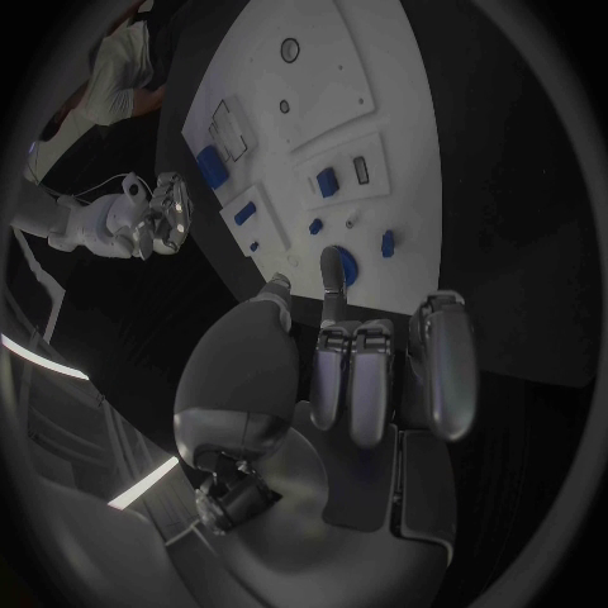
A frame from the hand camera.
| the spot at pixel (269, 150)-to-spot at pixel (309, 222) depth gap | 5.0 centimeters |
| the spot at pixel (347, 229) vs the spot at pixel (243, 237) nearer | the spot at pixel (347, 229) |
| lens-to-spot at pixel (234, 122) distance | 16.1 centimeters |
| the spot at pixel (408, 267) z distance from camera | 19.5 centimeters |
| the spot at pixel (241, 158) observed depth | 22.0 centimeters |
